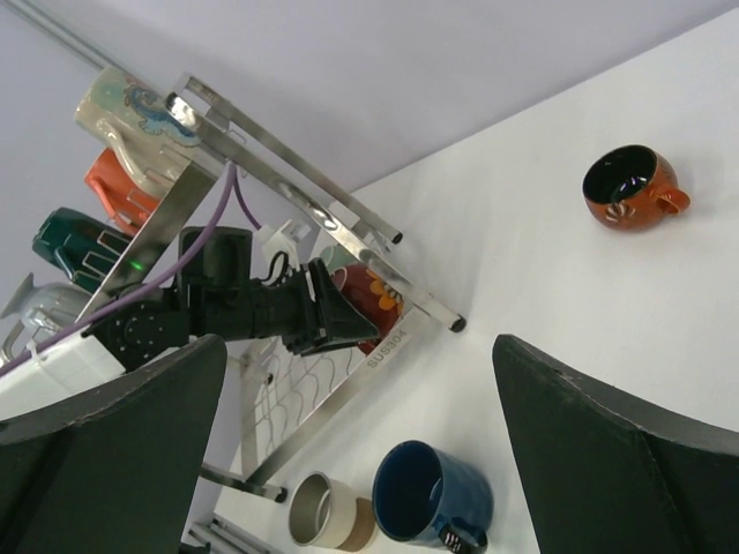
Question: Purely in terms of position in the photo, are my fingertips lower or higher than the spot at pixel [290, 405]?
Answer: The fingertips are higher in the photo.

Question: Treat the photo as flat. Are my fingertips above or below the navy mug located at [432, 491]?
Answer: The fingertips appear above the navy mug located at [432, 491] in the photo.

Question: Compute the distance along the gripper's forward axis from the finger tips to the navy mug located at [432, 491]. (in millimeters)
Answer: Around 56 millimeters forward.

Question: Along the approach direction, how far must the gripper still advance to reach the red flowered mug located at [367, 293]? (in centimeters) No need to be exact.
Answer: It's 29 centimeters.

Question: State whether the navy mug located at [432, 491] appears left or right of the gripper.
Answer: Right, no doubt.

